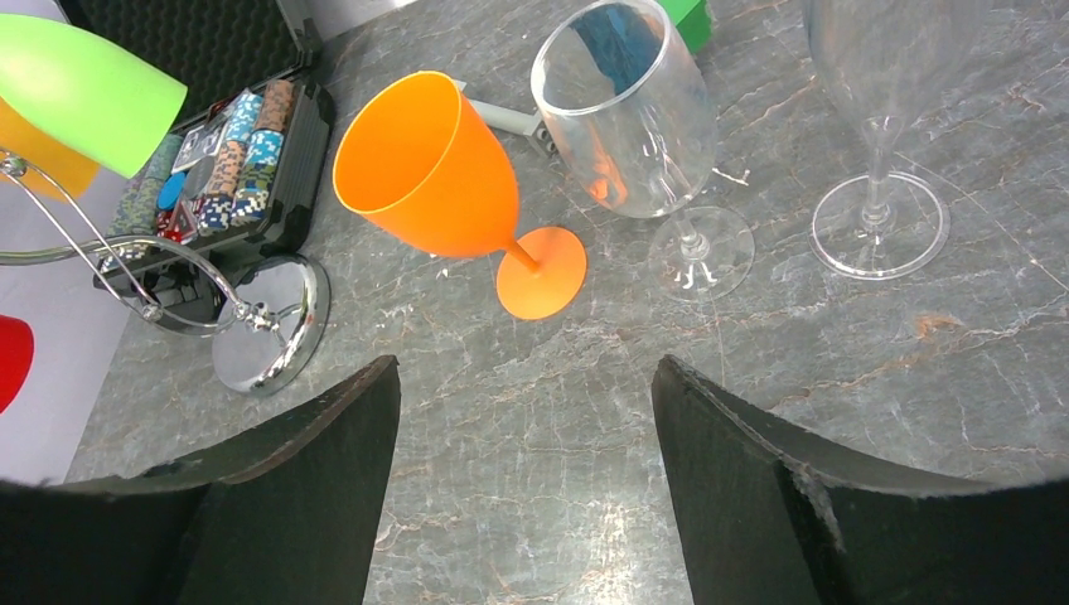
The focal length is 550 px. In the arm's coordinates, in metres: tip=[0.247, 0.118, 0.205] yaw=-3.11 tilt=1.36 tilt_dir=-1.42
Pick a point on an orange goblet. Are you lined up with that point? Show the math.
Orange goblet: at (421, 194)
Where the gripper would land if lowered vertically: (694, 465)
Offset right in the picture ≈ -0.076 m
Offset up in the picture ≈ 0.106 m
Picture right, in the arm's axes = (cos(yaw), sin(yaw)) = (cos(-3.11), sin(-3.11)) = (-1.000, -0.032)
Picture up, in the arm's axes = (-sin(yaw), cos(yaw)) = (0.032, -1.000)
Move = offset right × picture right + offset up × picture up = -0.076 × (-1.000, -0.032) + 0.106 × (0.032, -1.000) = (0.079, -0.104) m
Goal = tip + move = (0.247, 0.118) + (0.079, -0.104) = (0.326, 0.014) m
Distance to move = √(0.079² + (-0.104)²) = 0.131 m
Lined up (within 0.02 m)? 0.131 ≥ 0.02, so no
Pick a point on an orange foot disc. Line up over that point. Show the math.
Orange foot disc: at (540, 293)
Where the gripper would land if lowered vertically: (694, 465)
Offset right in the picture ≈ -0.095 m
Offset up in the picture ≈ 0.129 m
Picture right, in the arm's axes = (cos(yaw), sin(yaw)) = (cos(-3.11), sin(-3.11)) = (-1.000, -0.032)
Picture up, in the arm's axes = (-sin(yaw), cos(yaw)) = (0.032, -1.000)
Move = offset right × picture right + offset up × picture up = -0.095 × (-1.000, -0.032) + 0.129 × (0.032, -1.000) = (0.099, -0.126) m
Goal = tip + move = (0.247, 0.118) + (0.099, -0.126) = (0.346, -0.008) m
Distance to move = √(0.099² + (-0.126)²) = 0.160 m
Lined up before the move (within 0.02 m)? 0.160 ≥ 0.02, so no
